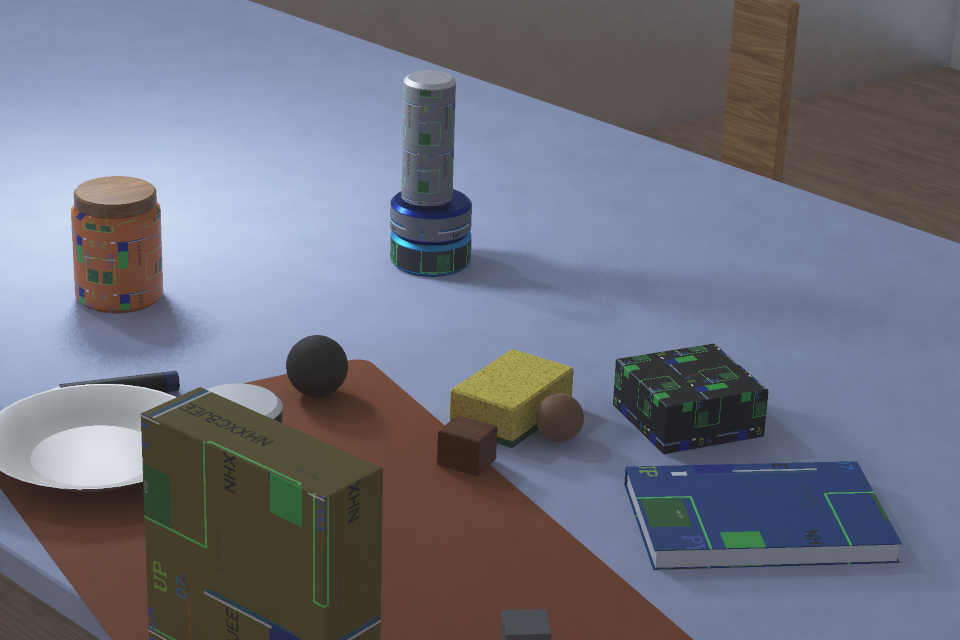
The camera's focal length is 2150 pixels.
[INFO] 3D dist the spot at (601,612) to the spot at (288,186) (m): 0.93
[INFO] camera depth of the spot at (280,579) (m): 1.46
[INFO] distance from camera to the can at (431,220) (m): 2.20
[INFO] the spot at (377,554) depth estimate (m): 1.47
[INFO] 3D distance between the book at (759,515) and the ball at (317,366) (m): 0.43
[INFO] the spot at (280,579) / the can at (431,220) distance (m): 0.80
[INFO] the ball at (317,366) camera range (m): 1.94
